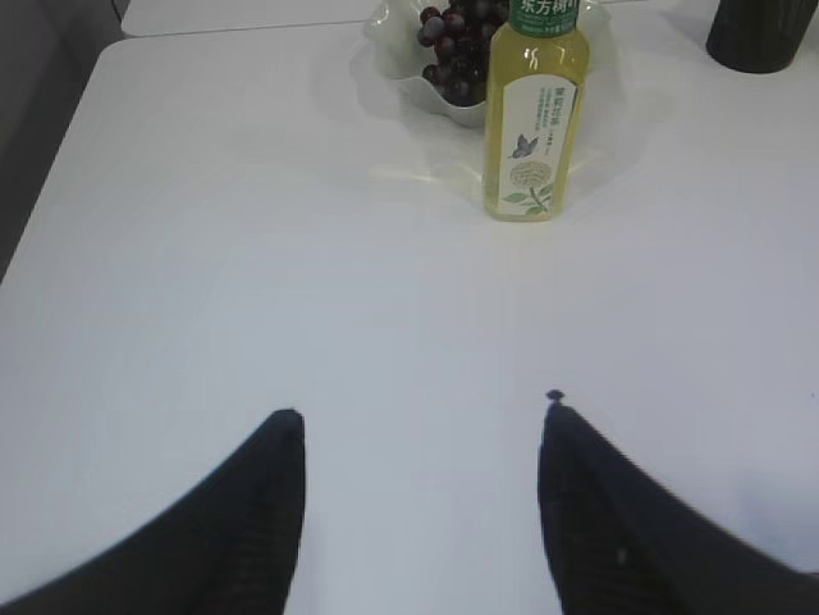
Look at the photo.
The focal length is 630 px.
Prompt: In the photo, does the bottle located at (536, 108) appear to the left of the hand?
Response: No.

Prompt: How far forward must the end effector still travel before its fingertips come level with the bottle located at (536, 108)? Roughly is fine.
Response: Approx. 12 inches.

